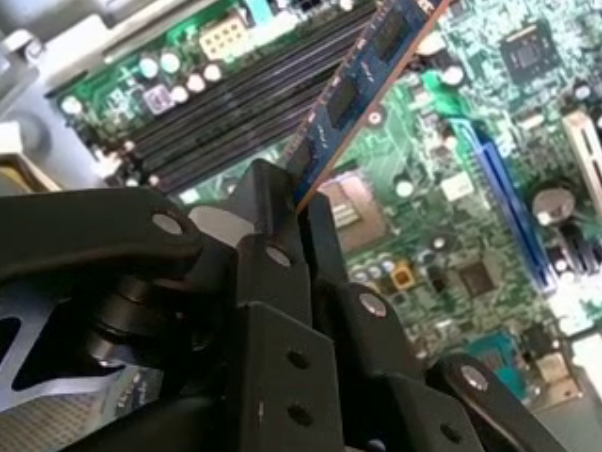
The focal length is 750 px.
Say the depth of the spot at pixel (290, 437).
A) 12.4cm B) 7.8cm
B) 7.8cm

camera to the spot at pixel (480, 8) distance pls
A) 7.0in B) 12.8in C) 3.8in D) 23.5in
B) 12.8in

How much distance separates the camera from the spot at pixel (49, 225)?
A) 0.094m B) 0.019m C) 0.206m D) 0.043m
A) 0.094m

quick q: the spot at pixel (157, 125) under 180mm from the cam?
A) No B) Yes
A) No

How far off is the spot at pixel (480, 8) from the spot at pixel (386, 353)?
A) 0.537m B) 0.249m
B) 0.249m

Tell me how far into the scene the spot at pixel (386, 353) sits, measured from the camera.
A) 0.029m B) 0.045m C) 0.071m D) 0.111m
D) 0.111m

